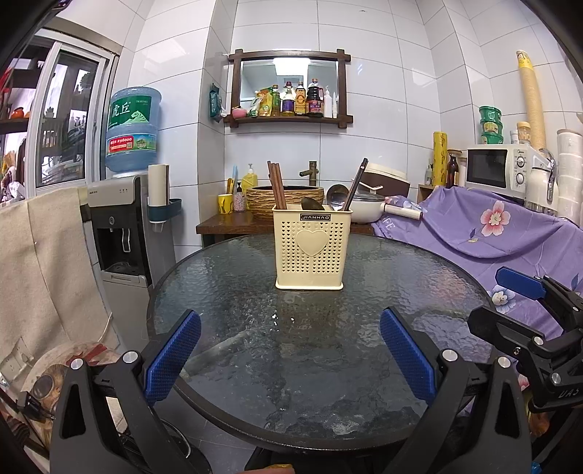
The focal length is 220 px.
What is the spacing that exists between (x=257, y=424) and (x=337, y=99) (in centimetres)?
148.4

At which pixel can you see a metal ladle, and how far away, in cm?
[337,197], 42.7 cm

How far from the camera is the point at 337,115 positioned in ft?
3.77

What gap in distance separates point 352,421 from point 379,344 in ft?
0.43

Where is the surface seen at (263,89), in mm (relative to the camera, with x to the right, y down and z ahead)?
(-161, -928, 1090)

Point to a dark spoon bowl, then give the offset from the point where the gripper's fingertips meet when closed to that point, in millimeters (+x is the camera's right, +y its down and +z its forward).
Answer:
(312,204), offset (36, -105, 250)

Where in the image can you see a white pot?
(364, 210)

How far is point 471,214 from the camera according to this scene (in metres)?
0.78

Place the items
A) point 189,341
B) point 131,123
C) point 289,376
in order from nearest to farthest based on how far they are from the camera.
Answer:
point 189,341
point 289,376
point 131,123

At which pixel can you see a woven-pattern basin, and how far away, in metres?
(260, 203), 0.979 metres

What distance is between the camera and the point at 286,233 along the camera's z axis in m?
0.40

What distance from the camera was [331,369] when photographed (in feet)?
0.78

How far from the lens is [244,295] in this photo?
0.41m

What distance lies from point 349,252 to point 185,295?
45.3 centimetres

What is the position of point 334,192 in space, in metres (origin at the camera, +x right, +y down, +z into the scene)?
(0.085, -0.104, 0.428)

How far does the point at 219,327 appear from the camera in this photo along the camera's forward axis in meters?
0.31

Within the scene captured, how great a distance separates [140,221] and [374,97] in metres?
1.48

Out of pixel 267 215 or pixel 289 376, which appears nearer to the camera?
pixel 289 376

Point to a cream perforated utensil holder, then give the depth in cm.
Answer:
(312, 250), 40.5 cm

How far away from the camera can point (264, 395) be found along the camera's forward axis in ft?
0.66

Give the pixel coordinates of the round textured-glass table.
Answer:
[233, 292]

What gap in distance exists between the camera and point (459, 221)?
2.742 ft

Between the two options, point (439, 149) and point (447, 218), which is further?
point (439, 149)
